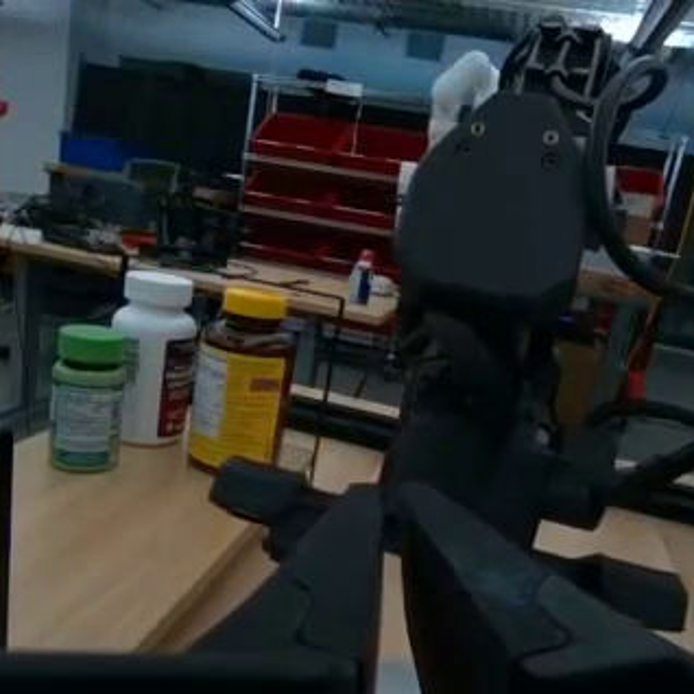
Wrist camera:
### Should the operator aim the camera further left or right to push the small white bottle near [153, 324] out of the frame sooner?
right

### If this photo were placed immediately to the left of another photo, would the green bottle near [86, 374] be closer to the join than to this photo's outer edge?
no

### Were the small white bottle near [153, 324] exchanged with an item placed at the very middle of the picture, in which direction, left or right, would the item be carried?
left

